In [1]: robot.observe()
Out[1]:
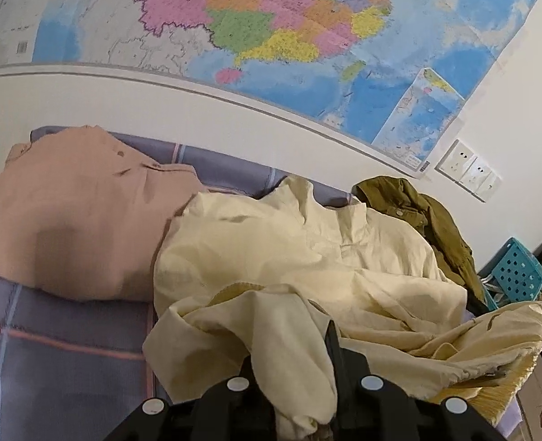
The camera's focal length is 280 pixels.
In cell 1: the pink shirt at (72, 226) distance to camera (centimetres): 19.5
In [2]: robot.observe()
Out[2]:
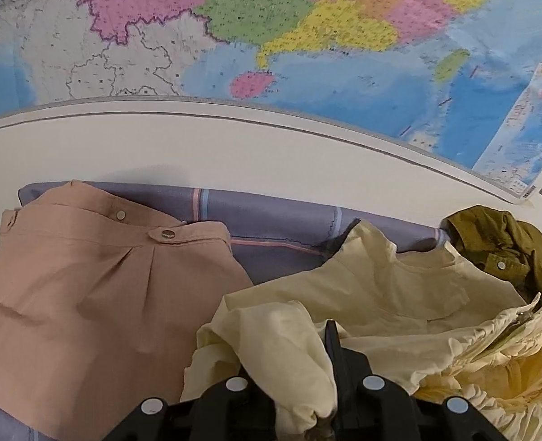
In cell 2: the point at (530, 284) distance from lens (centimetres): 26.2
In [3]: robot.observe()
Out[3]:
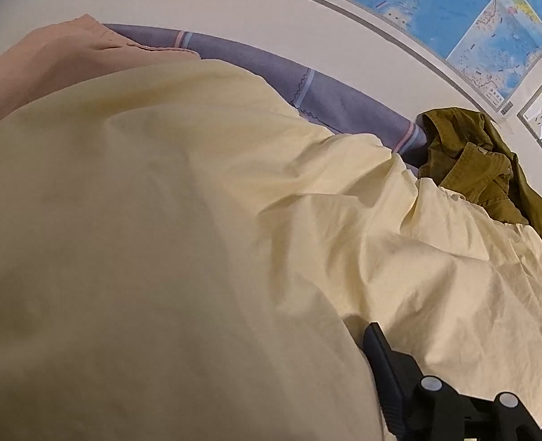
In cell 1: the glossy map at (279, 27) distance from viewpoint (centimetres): 32.5
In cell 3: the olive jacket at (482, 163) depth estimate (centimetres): 26.3
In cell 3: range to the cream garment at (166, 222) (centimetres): 8.7
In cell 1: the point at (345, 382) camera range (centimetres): 7.4
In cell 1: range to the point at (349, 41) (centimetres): 34.1
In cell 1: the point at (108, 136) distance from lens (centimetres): 36.1
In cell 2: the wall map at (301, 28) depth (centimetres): 18.6
